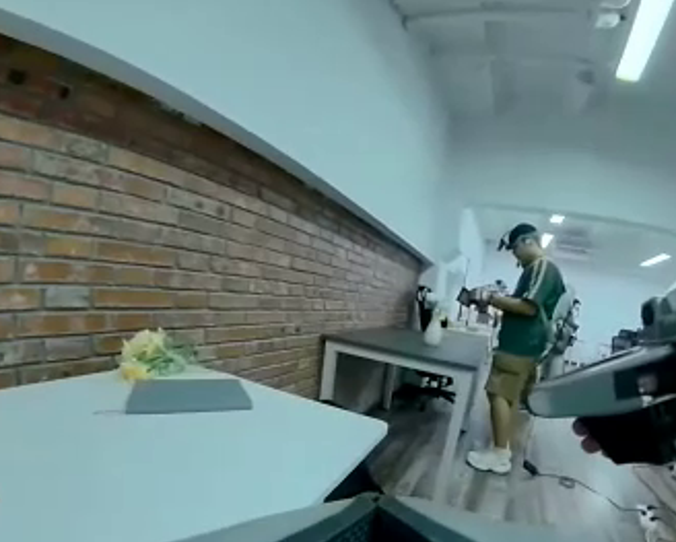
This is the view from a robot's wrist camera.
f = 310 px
which nearer pixel (510, 194) vs pixel (334, 134): pixel (334, 134)
depth to pixel (437, 442) (m): 1.95
pixel (378, 89) z-depth (m): 1.67
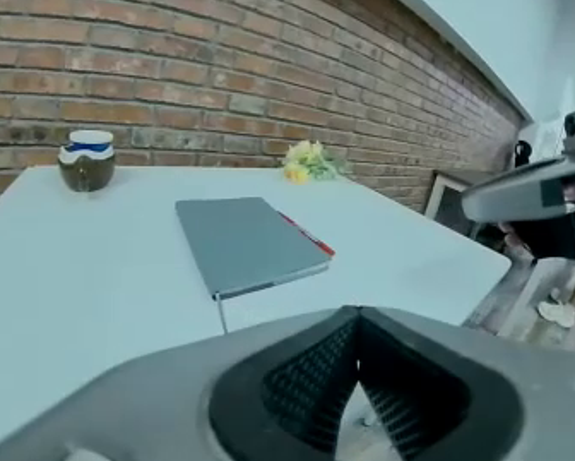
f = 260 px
which nearer pixel (367, 74) vs pixel (266, 225): pixel (266, 225)
depth to pixel (404, 60) (m): 0.87
pixel (397, 131) z-depth (m): 1.05
